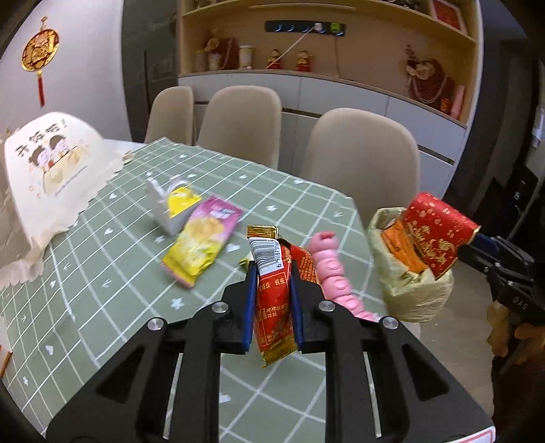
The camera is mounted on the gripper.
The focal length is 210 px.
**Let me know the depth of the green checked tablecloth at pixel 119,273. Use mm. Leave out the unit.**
211

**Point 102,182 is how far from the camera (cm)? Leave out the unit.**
36.3

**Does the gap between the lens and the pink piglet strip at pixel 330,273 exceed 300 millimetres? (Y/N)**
N.

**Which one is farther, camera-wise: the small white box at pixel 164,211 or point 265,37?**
point 265,37

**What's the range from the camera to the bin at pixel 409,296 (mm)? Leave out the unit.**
283

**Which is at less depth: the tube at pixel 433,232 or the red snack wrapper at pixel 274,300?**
red snack wrapper

